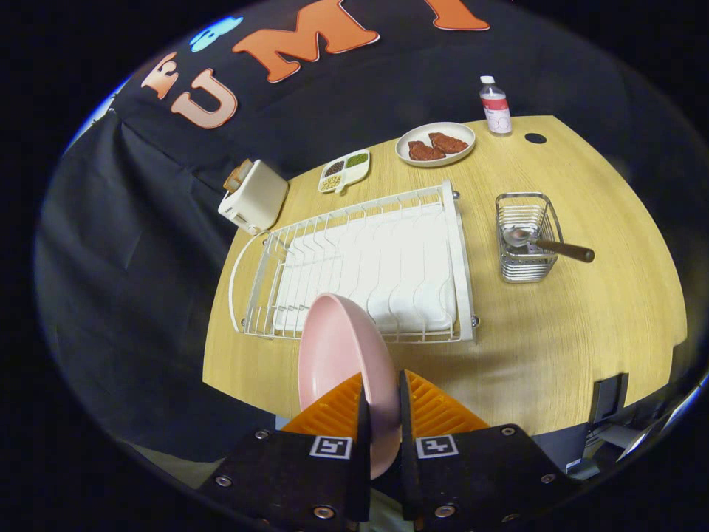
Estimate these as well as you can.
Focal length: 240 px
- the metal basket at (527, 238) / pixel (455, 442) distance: 31.0 cm
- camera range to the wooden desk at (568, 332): 19.7 cm
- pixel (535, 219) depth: 24.9 cm
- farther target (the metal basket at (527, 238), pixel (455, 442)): the metal basket at (527, 238)
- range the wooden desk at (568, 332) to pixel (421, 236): 28.0 cm
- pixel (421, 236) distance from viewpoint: 38.1 cm
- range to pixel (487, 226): 32.7 cm
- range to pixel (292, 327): 43.0 cm
